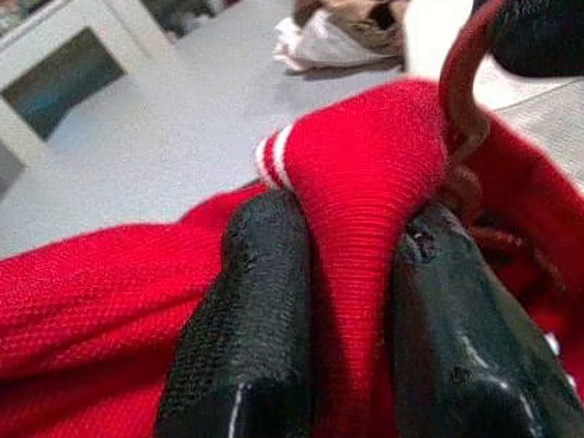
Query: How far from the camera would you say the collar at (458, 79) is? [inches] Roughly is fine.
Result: 4
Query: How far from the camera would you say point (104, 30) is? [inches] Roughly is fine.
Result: 46
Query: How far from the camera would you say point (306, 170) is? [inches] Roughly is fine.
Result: 3
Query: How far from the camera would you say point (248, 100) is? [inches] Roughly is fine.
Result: 22
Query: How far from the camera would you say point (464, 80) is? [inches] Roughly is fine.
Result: 4
